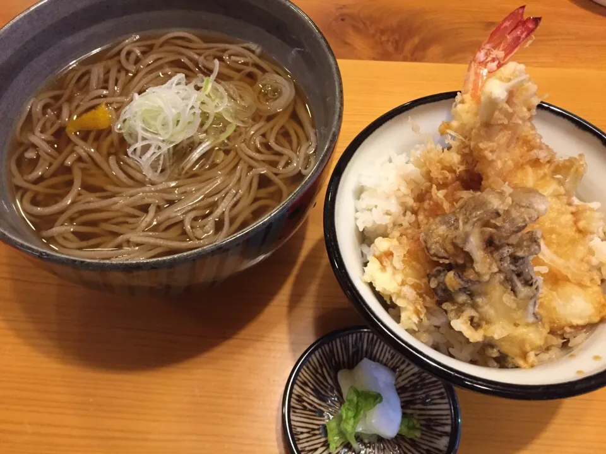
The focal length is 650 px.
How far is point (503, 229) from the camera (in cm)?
24.7
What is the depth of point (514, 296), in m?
0.249
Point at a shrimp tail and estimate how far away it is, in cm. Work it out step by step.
Pixel: (499, 48)
Opposite edges: (463, 91), (525, 6)
Size in pixels = √((525 - 463)² + (91 - 6)²) = 105 px
True size ≈ 4.7 cm
Distance = focal length · true size / size in pixels = 650 · 4.7 / 105 = 29.1 cm
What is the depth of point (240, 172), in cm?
32.5
